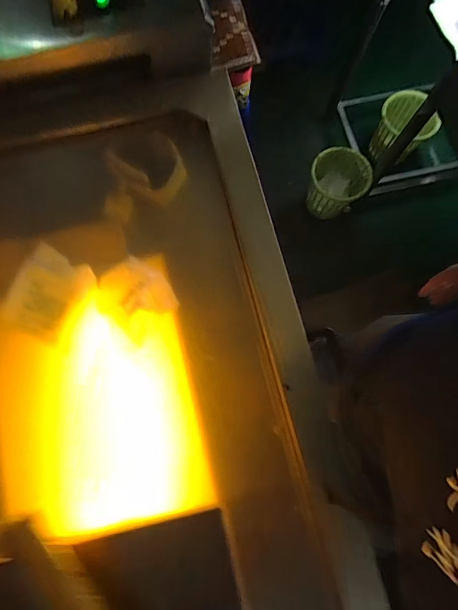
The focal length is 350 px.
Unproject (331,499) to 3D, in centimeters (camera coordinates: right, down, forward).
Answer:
(16.3, 32.3, 57.0)

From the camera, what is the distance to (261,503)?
776 mm

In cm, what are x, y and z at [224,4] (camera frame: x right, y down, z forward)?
(-3.2, -108.7, 141.4)

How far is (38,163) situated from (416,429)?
3.087 feet

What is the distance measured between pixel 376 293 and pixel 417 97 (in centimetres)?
106.8

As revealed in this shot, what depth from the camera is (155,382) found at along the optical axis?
0.861m

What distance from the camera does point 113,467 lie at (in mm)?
771

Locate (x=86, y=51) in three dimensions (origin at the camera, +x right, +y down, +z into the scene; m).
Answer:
(-0.294, -0.503, 0.739)

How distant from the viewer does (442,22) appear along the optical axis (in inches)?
50.65

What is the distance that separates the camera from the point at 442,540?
224mm

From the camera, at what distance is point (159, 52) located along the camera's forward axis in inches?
30.02

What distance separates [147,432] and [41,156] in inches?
27.39

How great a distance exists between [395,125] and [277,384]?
1.641 meters

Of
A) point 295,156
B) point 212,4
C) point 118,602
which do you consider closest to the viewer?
point 118,602

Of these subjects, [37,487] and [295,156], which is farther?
[295,156]

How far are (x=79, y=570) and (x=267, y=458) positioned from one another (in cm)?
47.3

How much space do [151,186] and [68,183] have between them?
0.665 feet

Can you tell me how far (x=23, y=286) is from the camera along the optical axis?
30.37 inches

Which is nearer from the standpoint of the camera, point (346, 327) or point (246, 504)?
point (246, 504)

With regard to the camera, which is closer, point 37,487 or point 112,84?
point 37,487

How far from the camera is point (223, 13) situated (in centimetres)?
140.3

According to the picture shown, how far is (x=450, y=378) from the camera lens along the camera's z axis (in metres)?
0.584

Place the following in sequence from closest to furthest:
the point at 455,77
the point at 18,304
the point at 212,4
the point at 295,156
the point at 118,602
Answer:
1. the point at 118,602
2. the point at 18,304
3. the point at 455,77
4. the point at 212,4
5. the point at 295,156
